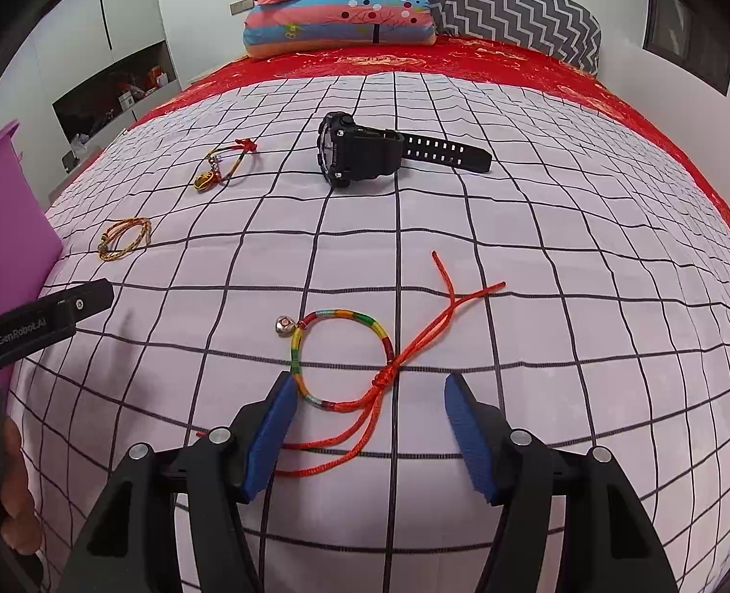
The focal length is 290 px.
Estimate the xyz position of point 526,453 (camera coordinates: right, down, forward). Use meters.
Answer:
(0.044, 0.042, 0.062)

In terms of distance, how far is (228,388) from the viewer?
119 mm

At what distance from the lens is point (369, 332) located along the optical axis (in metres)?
0.131

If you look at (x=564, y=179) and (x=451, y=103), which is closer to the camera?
(x=564, y=179)

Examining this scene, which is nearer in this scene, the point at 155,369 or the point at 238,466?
the point at 238,466

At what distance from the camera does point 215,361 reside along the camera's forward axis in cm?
12.7

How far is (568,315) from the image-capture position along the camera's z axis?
12.8 cm

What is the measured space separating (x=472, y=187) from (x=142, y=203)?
29.3 centimetres

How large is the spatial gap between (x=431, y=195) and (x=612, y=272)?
5.29 inches

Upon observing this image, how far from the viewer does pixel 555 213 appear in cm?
17.4

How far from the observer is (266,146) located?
0.245 metres

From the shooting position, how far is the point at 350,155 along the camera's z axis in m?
0.173

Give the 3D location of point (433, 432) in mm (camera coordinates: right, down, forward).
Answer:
(26, 53, 103)

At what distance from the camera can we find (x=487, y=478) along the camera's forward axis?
6.2 centimetres

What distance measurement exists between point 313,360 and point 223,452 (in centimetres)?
6.4

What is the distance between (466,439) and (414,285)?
0.260 ft

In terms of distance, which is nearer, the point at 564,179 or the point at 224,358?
the point at 224,358

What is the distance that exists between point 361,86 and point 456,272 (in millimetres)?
372

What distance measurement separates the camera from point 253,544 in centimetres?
7.7

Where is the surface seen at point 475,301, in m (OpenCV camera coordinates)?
(0.054, 0.002, 0.137)

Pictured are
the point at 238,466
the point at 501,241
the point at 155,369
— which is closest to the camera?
the point at 238,466

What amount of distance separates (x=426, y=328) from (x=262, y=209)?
0.136 m

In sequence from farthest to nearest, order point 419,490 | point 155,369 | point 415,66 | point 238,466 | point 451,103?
1. point 415,66
2. point 451,103
3. point 155,369
4. point 419,490
5. point 238,466
